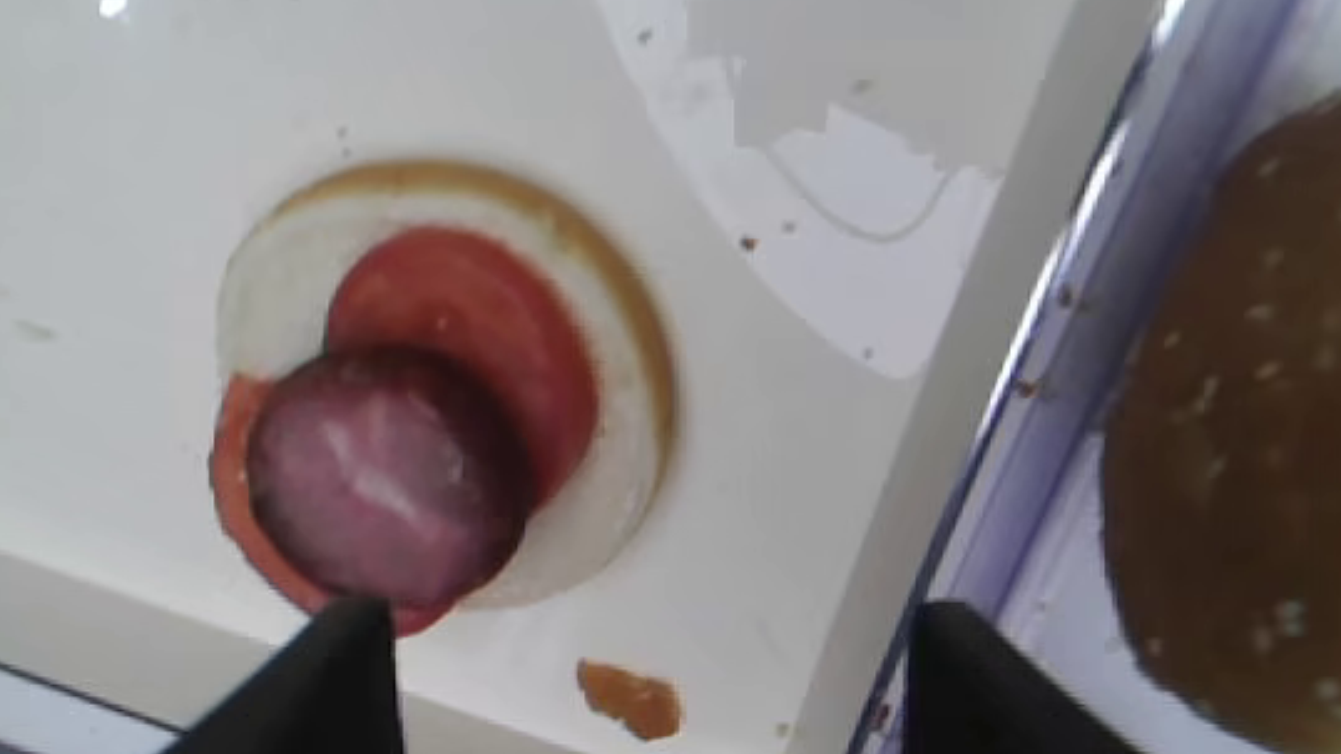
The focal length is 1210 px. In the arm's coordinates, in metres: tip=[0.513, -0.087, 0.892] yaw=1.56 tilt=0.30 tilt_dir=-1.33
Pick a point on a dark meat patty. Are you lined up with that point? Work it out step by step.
Dark meat patty: pixel (386, 481)
Where the gripper would land: (829, 278)
Gap right in the picture ≈ -0.068 m
Gap up in the picture ≈ -0.030 m
Picture right, in the arm's axes = (cos(yaw), sin(yaw)) = (cos(1.56), sin(1.56)) = (0.011, 1.000)
Picture up, in the arm's axes = (-sin(yaw), cos(yaw)) = (-1.000, 0.011)
Move = gap right × picture right + gap up × picture up = -0.068 × (0.011, 1.000) + (-0.030) × (-1.000, 0.011) = (0.029, -0.068) m
Goal = tip + move = (0.513, -0.087) + (0.029, -0.068) = (0.542, -0.155) m
Length of the move = √(0.029² + (-0.068)²) = 0.074 m
Lined up (within 0.02 m)? 0.074 ≥ 0.02, so no
